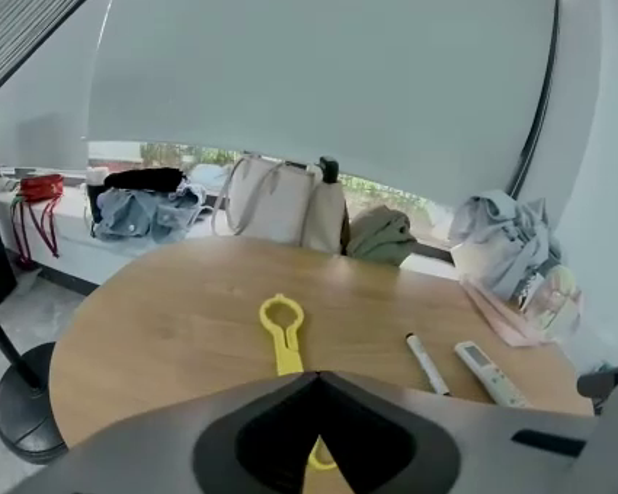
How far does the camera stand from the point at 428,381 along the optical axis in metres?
0.234

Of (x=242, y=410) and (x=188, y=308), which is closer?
(x=242, y=410)

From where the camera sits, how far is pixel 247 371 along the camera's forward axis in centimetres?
21.0

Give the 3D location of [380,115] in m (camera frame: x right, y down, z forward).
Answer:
(0.227, -0.432, 0.645)

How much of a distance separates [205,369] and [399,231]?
1.667 ft

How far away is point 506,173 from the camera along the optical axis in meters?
0.720

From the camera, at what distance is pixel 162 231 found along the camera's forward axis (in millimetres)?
543

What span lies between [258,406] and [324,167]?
0.425 meters

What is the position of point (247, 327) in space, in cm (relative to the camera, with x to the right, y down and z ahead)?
(-8.0, 10.4, 26.8)

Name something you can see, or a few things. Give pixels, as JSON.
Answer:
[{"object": "roller blind", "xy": [316, 42]}]

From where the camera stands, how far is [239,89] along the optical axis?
1.951 feet

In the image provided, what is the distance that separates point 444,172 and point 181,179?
892mm

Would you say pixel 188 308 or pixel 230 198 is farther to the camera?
pixel 230 198

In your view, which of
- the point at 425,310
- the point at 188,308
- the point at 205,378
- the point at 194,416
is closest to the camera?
the point at 194,416

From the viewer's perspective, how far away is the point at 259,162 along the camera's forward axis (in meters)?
0.582

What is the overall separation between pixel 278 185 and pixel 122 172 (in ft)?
1.615

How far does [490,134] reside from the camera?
654mm

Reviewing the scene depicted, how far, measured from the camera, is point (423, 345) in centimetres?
29.9
